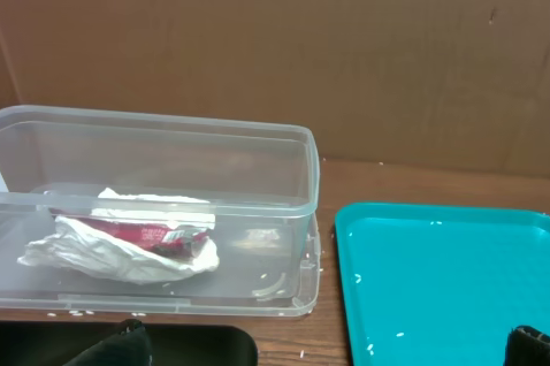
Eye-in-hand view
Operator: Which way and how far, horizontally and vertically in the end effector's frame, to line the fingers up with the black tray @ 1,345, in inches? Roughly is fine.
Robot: left by 8; down by 4
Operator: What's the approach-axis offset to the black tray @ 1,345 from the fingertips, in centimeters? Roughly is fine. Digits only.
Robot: 10
